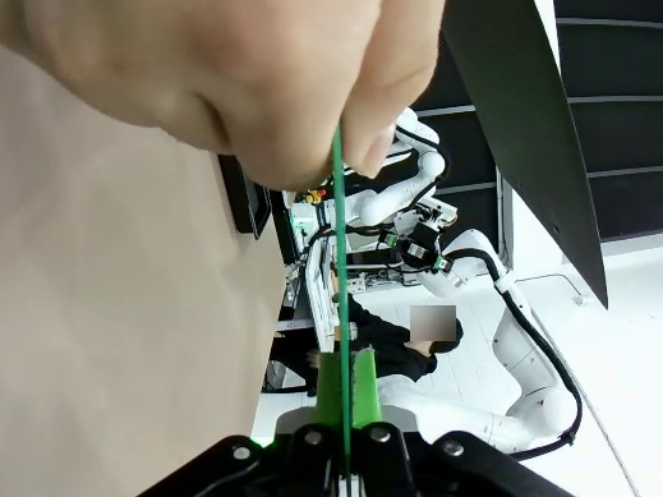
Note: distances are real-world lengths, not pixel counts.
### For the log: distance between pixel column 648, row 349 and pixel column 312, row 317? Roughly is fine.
Looks like 315 centimetres.

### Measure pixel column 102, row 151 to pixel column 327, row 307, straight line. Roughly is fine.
It's about 197 centimetres.

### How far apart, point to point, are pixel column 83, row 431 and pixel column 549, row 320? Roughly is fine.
I'd say 442 centimetres.

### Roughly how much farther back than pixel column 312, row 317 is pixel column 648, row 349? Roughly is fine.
About 124 centimetres further away.

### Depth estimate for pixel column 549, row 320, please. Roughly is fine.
Maybe 403 centimetres.

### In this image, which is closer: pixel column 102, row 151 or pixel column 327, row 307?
Pixel column 102, row 151, it seems.

